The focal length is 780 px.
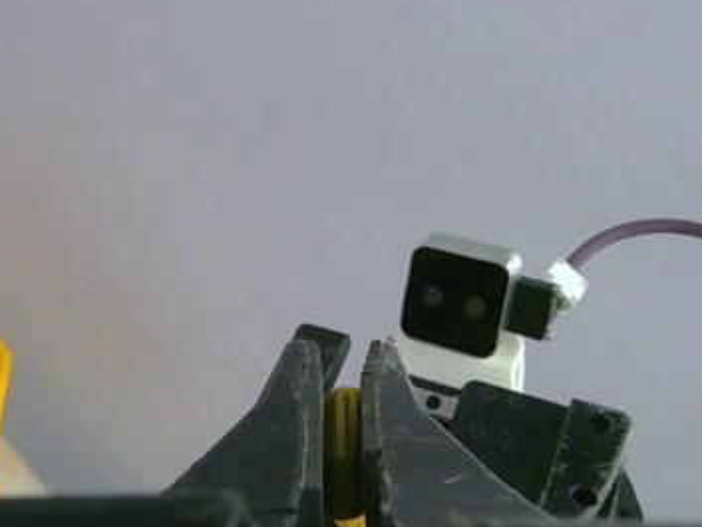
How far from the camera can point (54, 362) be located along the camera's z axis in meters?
0.84

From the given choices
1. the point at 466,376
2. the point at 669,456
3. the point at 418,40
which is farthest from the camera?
the point at 669,456

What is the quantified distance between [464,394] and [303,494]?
0.730 ft

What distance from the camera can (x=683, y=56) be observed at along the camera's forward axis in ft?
2.47

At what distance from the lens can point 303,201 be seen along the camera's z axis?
2.608 ft

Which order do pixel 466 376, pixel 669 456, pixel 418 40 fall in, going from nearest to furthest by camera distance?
pixel 466 376 → pixel 418 40 → pixel 669 456

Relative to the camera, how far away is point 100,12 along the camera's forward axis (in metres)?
0.77

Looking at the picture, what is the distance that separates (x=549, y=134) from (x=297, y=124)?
0.25 meters

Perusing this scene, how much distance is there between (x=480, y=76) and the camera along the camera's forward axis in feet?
2.51

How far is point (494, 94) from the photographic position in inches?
30.22

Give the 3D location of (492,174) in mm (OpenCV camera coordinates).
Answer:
(141, -90, 780)

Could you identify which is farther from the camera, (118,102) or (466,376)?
(118,102)

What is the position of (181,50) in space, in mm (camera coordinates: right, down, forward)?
(-170, -213, 776)

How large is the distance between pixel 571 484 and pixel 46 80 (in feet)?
2.32

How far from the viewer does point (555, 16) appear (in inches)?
29.63

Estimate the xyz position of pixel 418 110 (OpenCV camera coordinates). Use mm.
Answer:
(67, -152, 774)

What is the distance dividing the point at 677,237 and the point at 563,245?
0.371ft

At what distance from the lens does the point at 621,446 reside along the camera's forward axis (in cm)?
26.2

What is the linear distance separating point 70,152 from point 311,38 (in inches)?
10.78

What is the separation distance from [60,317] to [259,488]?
80.7cm

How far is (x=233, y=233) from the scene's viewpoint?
2.638 feet

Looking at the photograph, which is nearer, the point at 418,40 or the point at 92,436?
the point at 418,40
